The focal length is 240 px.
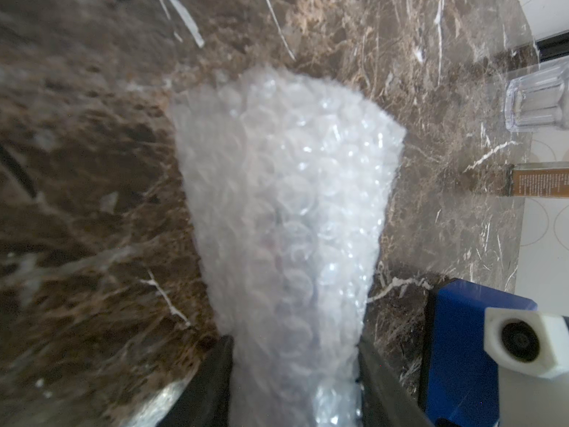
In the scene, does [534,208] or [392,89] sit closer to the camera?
[392,89]

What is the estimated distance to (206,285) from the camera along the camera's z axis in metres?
0.097

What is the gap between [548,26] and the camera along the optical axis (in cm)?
42.3

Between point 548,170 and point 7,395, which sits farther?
point 548,170

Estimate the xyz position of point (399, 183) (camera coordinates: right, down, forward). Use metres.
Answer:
(0.084, -0.021, 0.176)

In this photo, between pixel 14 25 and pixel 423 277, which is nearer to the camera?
pixel 14 25

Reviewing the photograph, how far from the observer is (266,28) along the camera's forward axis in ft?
0.334

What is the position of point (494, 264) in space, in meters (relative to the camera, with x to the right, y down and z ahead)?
(0.323, 0.073, 0.366)

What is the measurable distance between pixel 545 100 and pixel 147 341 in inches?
18.49

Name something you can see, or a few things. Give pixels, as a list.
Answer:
- bubble wrap [285, 189]

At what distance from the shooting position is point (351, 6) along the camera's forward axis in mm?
130

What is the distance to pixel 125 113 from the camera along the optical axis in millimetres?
76

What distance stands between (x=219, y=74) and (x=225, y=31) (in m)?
0.015

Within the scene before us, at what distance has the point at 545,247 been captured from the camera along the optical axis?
1.596 feet

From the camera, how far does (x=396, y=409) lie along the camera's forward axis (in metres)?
0.062

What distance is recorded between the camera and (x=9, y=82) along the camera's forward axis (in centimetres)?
6.2

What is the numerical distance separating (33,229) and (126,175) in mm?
25

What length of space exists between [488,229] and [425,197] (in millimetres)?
202
